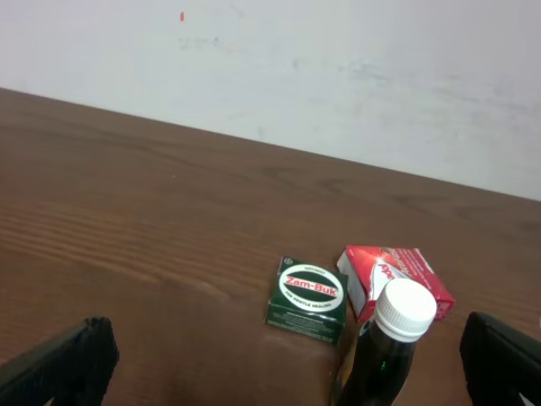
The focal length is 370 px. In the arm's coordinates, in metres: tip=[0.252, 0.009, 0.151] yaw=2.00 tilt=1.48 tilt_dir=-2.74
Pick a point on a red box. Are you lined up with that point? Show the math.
Red box: pixel (371, 264)
Going straight down, the gripper lands: below the image
Error right in the image ≈ 0.113 m
Error up in the image ≈ 0.194 m
Image right, in the arm's axes = (cos(yaw), sin(yaw)) = (cos(2.00), sin(2.00)) = (-0.416, 0.909)
Image up, in the arm's axes = (-sin(yaw), cos(yaw)) = (-0.909, -0.416)
Move = error right · image right + error up · image up = 0.113 · (-0.416, 0.909) + 0.194 · (-0.909, -0.416) = (-0.223, 0.022) m
New position = tip + move = (0.252, 0.009) + (-0.223, 0.022) = (0.029, 0.031) m
Length of the move = √((-0.223)² + 0.022²) = 0.224 m
Lined up (within 0.02 m)? 0.224 ≥ 0.02, so no
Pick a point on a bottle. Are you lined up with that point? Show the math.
Bottle: pixel (371, 376)
Going straight down, the gripper lands: below the image
Error right in the image ≈ 0.075 m
Error up in the image ≈ 0.061 m
Image right, in the arm's axes = (cos(yaw), sin(yaw)) = (cos(2.00), sin(2.00)) = (-0.416, 0.909)
Image up, in the arm's axes = (-sin(yaw), cos(yaw)) = (-0.909, -0.416)
Move = error right · image right + error up · image up = 0.075 · (-0.416, 0.909) + 0.061 · (-0.909, -0.416) = (-0.087, 0.043) m
New position = tip + move = (0.252, 0.009) + (-0.087, 0.043) = (0.165, 0.052) m
Length of the move = √((-0.087)² + 0.043²) = 0.097 m
Lined up (within 0.02 m)? 0.097 ≥ 0.02, so no
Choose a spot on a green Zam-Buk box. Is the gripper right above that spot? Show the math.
Green Zam-Buk box: pixel (308, 300)
Going straight down, the gripper lands: below the image
Error right in the image ≈ 0.054 m
Error up in the image ≈ 0.148 m
Image right, in the arm's axes = (cos(yaw), sin(yaw)) = (cos(2.00), sin(2.00)) = (-0.416, 0.909)
Image up, in the arm's axes = (-sin(yaw), cos(yaw)) = (-0.909, -0.416)
Move = error right · image right + error up · image up = 0.054 · (-0.416, 0.909) + 0.148 · (-0.909, -0.416) = (-0.157, -0.012) m
New position = tip + move = (0.252, 0.009) + (-0.157, -0.012) = (0.095, -0.003) m
Length of the move = √((-0.157)² + (-0.012)²) = 0.157 m
Lined up (within 0.02 m)? 0.157 ≥ 0.02, so no
